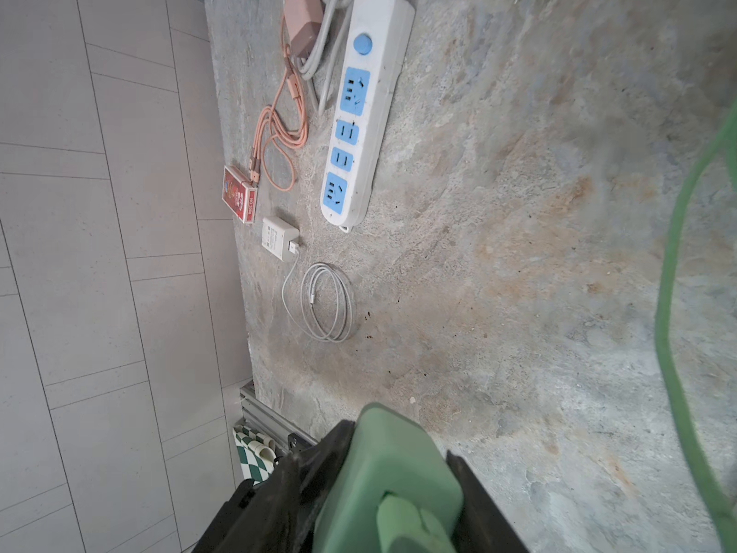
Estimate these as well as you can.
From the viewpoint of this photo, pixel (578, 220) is 0.216 m away.
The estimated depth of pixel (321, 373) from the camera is 0.479 m.
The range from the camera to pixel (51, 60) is 0.498 m.
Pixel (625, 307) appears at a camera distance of 0.202 m.
